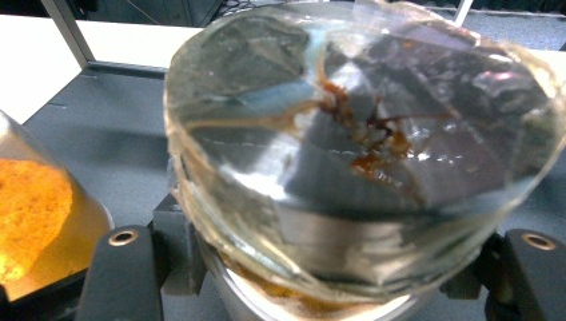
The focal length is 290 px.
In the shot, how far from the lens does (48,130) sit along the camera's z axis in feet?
0.62

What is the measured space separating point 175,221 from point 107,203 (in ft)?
0.34

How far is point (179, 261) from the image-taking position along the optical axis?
0.07 m

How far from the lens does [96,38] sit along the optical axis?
0.30 metres

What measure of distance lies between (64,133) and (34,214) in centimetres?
12.3

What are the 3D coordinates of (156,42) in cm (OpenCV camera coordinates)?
(-12.8, -12.0, 29.4)

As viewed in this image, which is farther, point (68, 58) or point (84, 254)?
point (68, 58)

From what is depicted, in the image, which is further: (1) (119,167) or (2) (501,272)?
(1) (119,167)

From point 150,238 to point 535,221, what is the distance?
177 millimetres

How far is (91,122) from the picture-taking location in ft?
0.64

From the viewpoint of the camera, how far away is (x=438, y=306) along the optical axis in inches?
3.86

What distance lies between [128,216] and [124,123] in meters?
0.08

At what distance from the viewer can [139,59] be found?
27.1 cm

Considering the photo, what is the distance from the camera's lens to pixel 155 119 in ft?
0.65

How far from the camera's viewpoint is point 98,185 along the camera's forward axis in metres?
0.16

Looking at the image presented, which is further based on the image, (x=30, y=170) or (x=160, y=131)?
(x=160, y=131)

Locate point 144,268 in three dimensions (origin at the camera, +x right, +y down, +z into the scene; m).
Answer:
(-0.028, 0.022, 0.058)

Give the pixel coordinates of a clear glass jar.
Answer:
[361,154]
